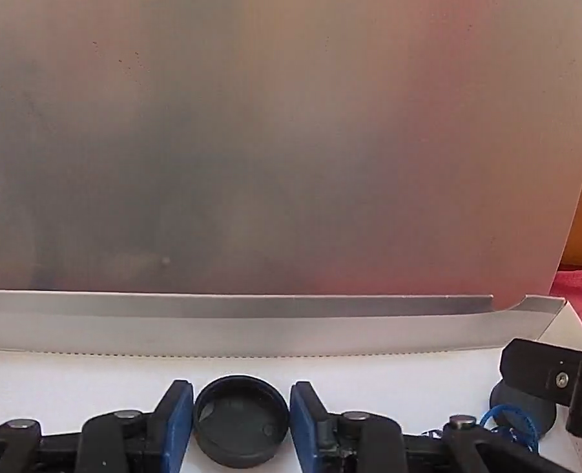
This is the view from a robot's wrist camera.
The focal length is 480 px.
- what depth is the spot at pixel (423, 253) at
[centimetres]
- Its depth is about 20.1 centimetres.
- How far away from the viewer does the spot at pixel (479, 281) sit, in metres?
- 0.207 metres, roughly.
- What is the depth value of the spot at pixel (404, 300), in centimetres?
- Roughly 18.6 centimetres from the viewpoint.
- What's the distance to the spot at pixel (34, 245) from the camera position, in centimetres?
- 16.8 centimetres or so.
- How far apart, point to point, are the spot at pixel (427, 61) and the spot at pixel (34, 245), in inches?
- 6.6 inches or so.
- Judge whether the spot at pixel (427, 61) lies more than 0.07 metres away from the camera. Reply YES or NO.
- YES
